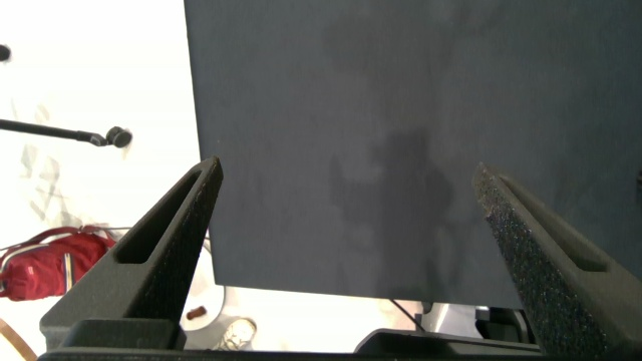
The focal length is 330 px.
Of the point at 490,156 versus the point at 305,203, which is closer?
the point at 490,156

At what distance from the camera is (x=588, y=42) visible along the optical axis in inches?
11.95

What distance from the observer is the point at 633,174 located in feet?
1.025

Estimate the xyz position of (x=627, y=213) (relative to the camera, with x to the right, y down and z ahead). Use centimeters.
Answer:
(30.3, 3.3, 31.9)

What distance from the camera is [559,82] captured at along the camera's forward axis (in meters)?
0.314

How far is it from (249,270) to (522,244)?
1.254 feet

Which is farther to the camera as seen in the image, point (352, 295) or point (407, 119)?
point (352, 295)

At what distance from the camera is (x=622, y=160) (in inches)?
12.32

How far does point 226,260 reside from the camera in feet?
1.428

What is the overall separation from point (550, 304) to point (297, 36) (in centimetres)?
35.4

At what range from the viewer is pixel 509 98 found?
1.071ft

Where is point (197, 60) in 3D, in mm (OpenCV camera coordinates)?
(-152, -147, 399)

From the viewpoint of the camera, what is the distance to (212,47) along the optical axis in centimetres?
39.1

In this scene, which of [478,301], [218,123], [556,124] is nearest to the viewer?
[556,124]

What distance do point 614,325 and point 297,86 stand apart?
1.145ft

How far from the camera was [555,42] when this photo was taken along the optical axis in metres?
0.310

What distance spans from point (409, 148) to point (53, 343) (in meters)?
0.337

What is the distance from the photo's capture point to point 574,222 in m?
0.331

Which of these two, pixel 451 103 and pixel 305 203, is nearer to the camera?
pixel 451 103

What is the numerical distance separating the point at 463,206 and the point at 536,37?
18.0 cm

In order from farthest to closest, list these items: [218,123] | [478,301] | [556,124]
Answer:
[218,123]
[478,301]
[556,124]

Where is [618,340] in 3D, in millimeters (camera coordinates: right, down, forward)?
(60, 33, 66)

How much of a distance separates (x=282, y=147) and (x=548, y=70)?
0.287m
